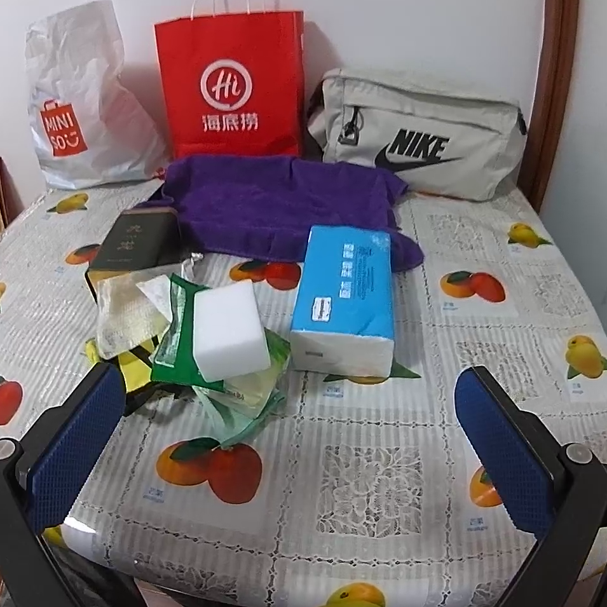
### If a slot were just wide enough for the white sponge block at pixel 231,346 to pass through, could the grey Nike bag at pixel 450,142 pass through it too? Answer in JSON.
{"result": "no"}

### If the blue tissue pack were turned to face toward the white sponge block at pixel 231,346, which way would it face in the image, right or left? Answer in JSON.
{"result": "left"}

### Answer false or true: the grey Nike bag at pixel 450,142 would be the longer one if set beside the blue tissue pack. Answer in JSON.
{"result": "true"}

### If a sheet were pulled sideways across the picture so it covered the white sponge block at pixel 231,346 before the blue tissue pack, which side would it come from, left or right? Answer in JSON.
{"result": "left"}

